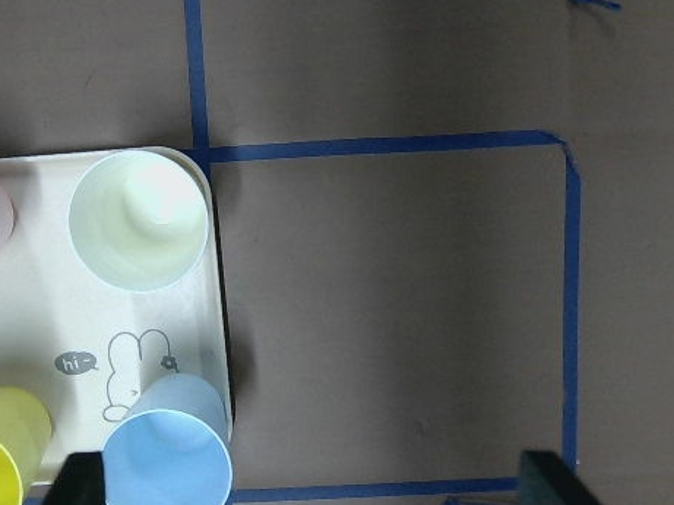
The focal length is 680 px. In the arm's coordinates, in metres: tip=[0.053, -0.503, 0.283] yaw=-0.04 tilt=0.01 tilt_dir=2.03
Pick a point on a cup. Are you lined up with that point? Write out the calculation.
Cup: pixel (165, 455)
Where the gripper would land: (290, 262)
Offset right in the image ≈ -0.084 m
Offset up in the image ≈ -0.127 m
Image right, in the arm's axes = (cos(yaw), sin(yaw)) = (cos(-0.04), sin(-0.04)) = (0.999, -0.040)
Image up, in the arm's axes = (-sin(yaw), cos(yaw)) = (0.040, 0.999)
Move = offset right * image right + offset up * image up = -0.084 * (0.999, -0.040) + (-0.127) * (0.040, 0.999) = (-0.089, -0.124) m
Goal = tip + move = (0.053, -0.503) + (-0.089, -0.124) = (-0.036, -0.627) m
Distance to move = sqrt((-0.089)^2 + (-0.124)^2) = 0.153 m
Lined up (within 0.02 m)? 0.153 >= 0.02, so no
